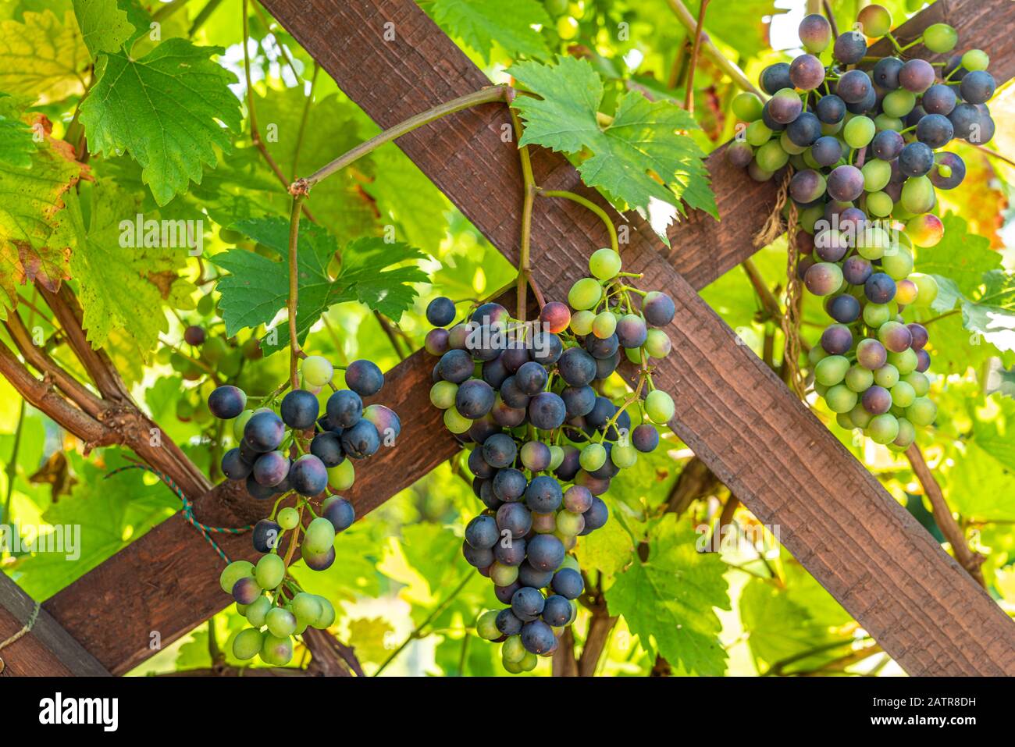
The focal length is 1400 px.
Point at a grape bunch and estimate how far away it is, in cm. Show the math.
Location: (547, 438)
Opposite edges: (507, 669), (596, 252)
Span in pixels = √((596 − 507)² + (669 − 252)²) = 426 px
True span ≈ 19.5 cm
Depth = focal length × true span ÷ span in pixels = 1400 × 19.5 ÷ 426 = 64.1 cm
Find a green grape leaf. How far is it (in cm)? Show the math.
Location: (315, 281)
Opposite edges: (217, 286), (422, 271)
Span in pixels = √((422 − 217)² + (286 − 271)²) = 206 px
True span ≈ 9.8 cm
Depth = focal length × true span ÷ span in pixels = 1400 × 9.8 ÷ 206 = 66.6 cm
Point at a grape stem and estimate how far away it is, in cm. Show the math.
Location: (589, 207)
Opposite edges: (540, 189), (619, 243)
Span in pixels = √((619 − 540)² + (243 − 189)²) = 96 px
True span ≈ 4.6 cm
Depth = focal length × true span ÷ span in pixels = 1400 × 4.6 ÷ 96 = 67.1 cm
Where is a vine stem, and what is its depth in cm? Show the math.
Location: (403, 130)
Opposite edges: (290, 186), (507, 85)
Span in pixels = √((507 − 290)² + (186 − 85)²) = 239 px
True span ≈ 11.1 cm
Depth = focal length × true span ÷ span in pixels = 1400 × 11.1 ÷ 239 = 65.0 cm
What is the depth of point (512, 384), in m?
0.625
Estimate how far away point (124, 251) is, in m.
0.726
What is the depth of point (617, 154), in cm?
66.1
